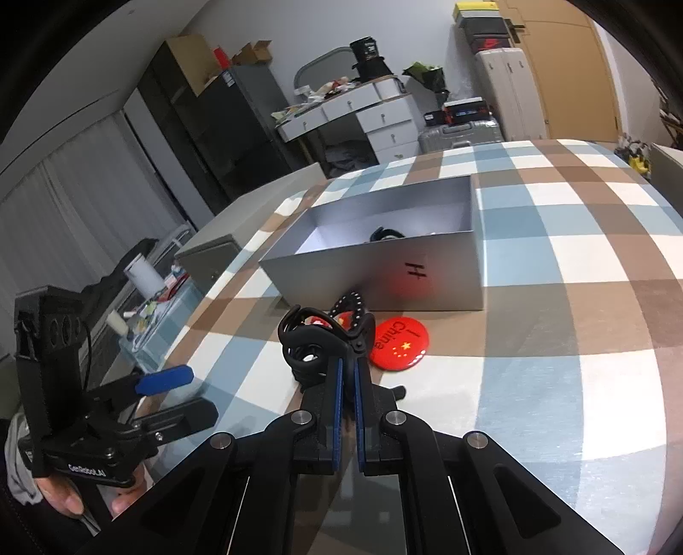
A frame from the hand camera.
Point <366, 459> is how far from the camera, in centimetres?
Answer: 6.5 cm
Measure the straight-line distance from point <520, 101> to point <366, 459>. I need it in centimetres.
Answer: 172.0 cm
Does the gap between the lens and point <513, 240> exceed 41 cm? Return a boolean.
Answer: false
Tell me how far into the scene point <528, 216> sits, measured from the camera. I need it in centimetres.
Answer: 21.5 cm
Can you tell how far point <386, 264> is from the camera, in centimetres?
Answer: 17.2 cm
Q: distance between point <386, 264> and point <495, 338>, in centimetres?
Answer: 8.7 cm
Need depth of point <495, 338> from the camera. I need it in centimetres.
Answer: 14.7 cm
